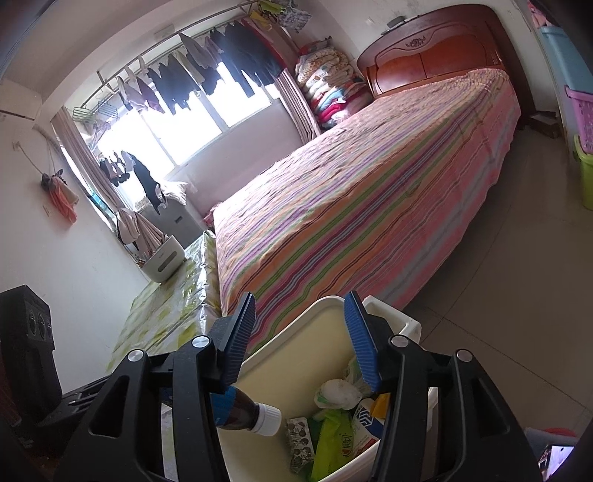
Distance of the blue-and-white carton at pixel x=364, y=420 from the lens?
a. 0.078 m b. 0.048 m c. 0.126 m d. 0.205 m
d

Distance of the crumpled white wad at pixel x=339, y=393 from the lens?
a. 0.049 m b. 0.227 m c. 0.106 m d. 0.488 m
b

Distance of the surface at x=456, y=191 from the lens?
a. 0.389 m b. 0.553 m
b

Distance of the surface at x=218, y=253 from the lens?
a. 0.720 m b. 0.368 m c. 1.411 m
a

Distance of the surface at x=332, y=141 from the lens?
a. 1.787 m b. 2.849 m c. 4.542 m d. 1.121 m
d

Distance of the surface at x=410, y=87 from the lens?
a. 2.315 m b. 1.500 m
b

